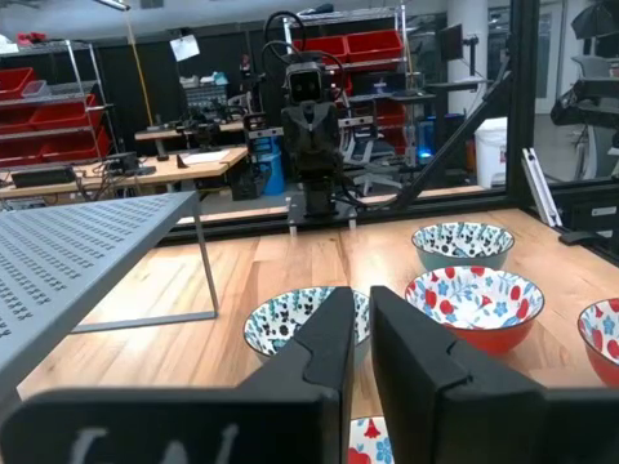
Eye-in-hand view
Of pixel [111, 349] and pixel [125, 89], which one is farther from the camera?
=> Of pixel [125, 89] and pixel [111, 349], the one sitting further away is pixel [125, 89].
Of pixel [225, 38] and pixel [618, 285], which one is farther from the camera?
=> Of pixel [618, 285] and pixel [225, 38], the one sitting further away is pixel [225, 38].
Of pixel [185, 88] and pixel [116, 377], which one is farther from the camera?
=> Of pixel [116, 377] and pixel [185, 88], the one sitting further away is pixel [185, 88].
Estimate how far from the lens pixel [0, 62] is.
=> The estimated depth of pixel [0, 62] from the camera is 484 cm.
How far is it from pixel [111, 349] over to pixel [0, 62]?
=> A string stretched from pixel [111, 349] to pixel [0, 62] would measure 583 cm.
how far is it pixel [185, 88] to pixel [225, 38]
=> The 3D distance between pixel [185, 88] and pixel [225, 38] comes to 71 cm.
